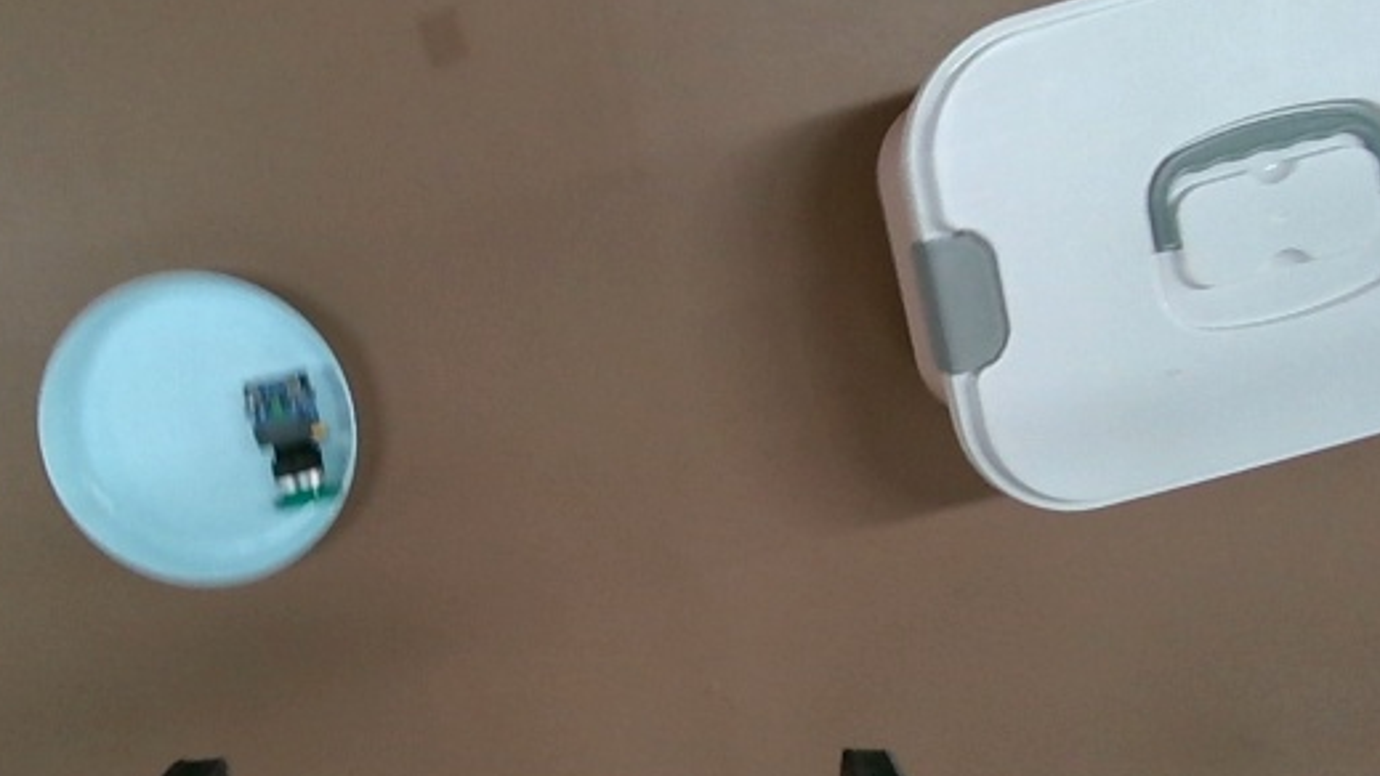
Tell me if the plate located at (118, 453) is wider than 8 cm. Yep.
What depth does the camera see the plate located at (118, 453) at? 0.618 m.
